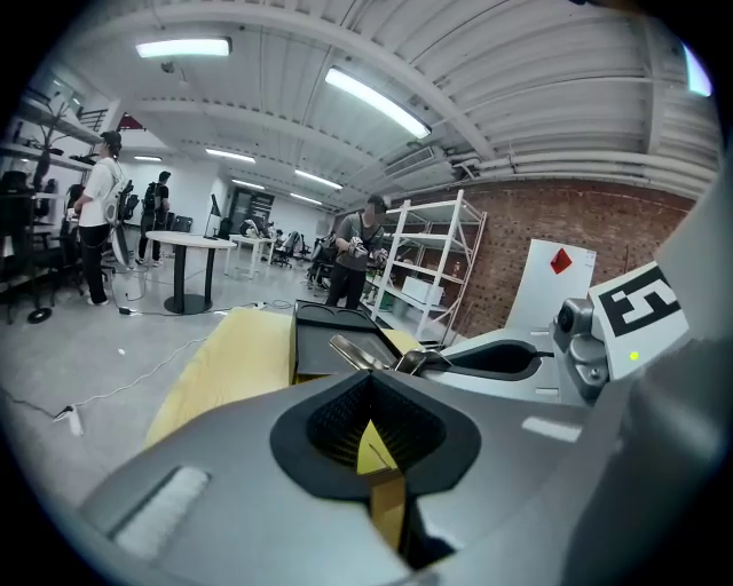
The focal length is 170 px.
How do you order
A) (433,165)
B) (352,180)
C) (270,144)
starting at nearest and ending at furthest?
(433,165) → (270,144) → (352,180)

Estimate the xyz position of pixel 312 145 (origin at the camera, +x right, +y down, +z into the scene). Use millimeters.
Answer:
(-2800, -6841, 6486)

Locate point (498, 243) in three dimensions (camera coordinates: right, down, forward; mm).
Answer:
(3724, -1385, 4284)

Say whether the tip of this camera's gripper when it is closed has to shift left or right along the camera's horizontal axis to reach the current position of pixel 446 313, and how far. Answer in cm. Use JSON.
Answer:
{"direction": "right", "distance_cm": 220.1}

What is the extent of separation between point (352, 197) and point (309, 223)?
13.028 feet

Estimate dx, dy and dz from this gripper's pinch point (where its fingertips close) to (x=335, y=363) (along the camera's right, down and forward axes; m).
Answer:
(-0.142, 0.216, 0.489)

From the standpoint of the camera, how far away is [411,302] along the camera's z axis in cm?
489.5

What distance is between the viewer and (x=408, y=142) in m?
4.057

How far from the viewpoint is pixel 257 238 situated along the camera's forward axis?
707.5 centimetres

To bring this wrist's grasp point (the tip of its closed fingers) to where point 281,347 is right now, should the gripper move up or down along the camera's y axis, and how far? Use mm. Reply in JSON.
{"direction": "down", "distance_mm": 245}

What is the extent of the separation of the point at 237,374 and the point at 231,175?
1713.2cm

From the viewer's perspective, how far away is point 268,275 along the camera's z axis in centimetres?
831.5

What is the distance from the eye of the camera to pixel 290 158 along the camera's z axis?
7883mm

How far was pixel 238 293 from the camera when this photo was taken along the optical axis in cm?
509.6

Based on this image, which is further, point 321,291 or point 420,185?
point 321,291

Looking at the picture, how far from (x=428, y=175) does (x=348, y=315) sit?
7.063m

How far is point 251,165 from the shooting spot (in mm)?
8760

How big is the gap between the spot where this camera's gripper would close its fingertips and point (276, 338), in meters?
0.956

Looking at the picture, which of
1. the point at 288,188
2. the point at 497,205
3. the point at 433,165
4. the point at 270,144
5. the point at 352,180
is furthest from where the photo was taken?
the point at 288,188

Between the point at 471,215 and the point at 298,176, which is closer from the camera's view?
the point at 471,215

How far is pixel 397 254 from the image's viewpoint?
7.522 m

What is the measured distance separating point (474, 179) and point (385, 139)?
11.808 ft

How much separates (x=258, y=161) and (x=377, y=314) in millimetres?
11932

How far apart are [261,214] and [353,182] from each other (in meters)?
7.951

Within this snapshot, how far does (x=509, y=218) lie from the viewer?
13.207 ft

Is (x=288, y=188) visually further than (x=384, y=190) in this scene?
Yes

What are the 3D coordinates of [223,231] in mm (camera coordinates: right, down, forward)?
(-11818, -4715, 10938)
